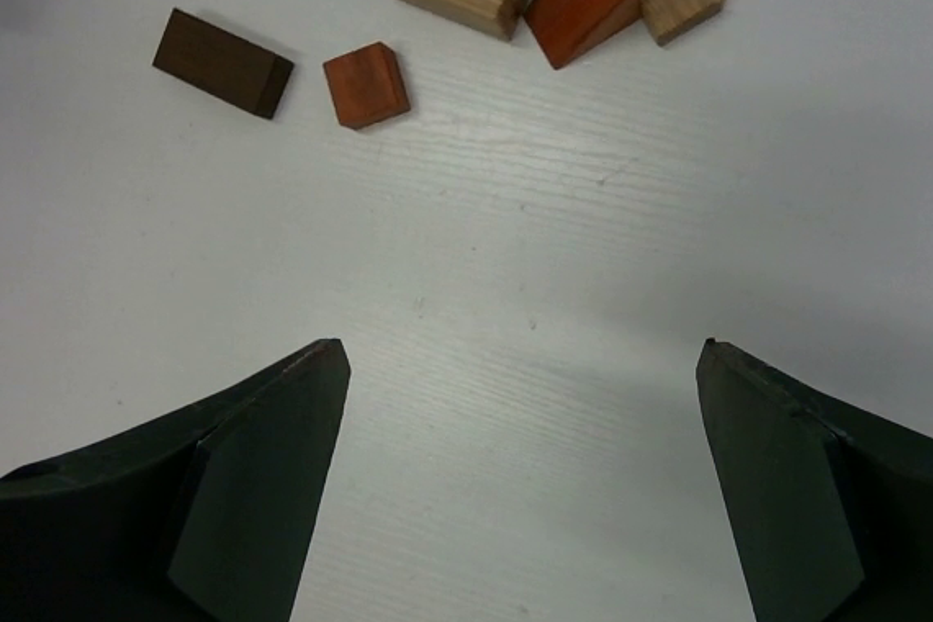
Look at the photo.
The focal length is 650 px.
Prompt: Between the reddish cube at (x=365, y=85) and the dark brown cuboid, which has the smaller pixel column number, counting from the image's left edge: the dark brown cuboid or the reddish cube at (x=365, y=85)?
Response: The dark brown cuboid

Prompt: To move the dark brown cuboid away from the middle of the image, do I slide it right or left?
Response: Left

